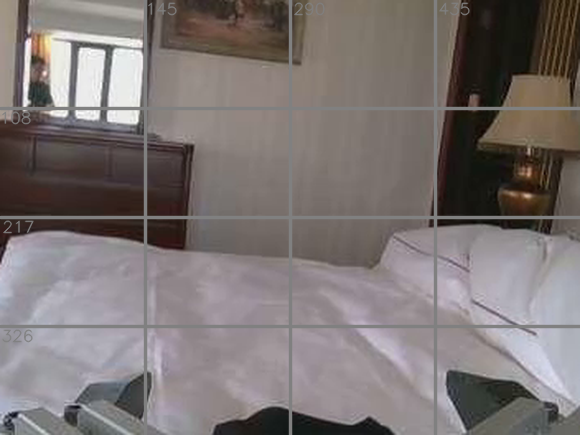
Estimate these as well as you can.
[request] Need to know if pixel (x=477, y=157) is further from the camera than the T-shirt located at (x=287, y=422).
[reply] Yes
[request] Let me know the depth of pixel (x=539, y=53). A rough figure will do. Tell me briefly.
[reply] The distance between the lens and pixel (x=539, y=53) is 3.1 m.
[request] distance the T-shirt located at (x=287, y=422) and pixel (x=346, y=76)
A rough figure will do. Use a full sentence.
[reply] The vector from the T-shirt located at (x=287, y=422) to pixel (x=346, y=76) has a length of 3.4 m.
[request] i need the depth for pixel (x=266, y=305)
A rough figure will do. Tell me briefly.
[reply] The camera sees pixel (x=266, y=305) at a depth of 1.3 m.
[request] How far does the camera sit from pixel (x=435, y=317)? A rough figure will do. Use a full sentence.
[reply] From the viewpoint of this photo, pixel (x=435, y=317) is 1.3 m away.
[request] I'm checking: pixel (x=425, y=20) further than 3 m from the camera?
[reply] Yes
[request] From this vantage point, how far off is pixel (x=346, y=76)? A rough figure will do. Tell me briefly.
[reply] Judging by eye, pixel (x=346, y=76) is 3.9 m from the camera.
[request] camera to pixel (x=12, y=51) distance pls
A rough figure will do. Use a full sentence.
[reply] The estimated depth of pixel (x=12, y=51) from the camera is 3.4 m.
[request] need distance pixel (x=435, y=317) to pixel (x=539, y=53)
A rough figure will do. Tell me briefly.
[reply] distance from pixel (x=435, y=317) to pixel (x=539, y=53) is roughly 2.2 m
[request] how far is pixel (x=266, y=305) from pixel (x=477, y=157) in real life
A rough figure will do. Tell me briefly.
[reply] The distance of pixel (x=477, y=157) from pixel (x=266, y=305) is about 2.9 m.
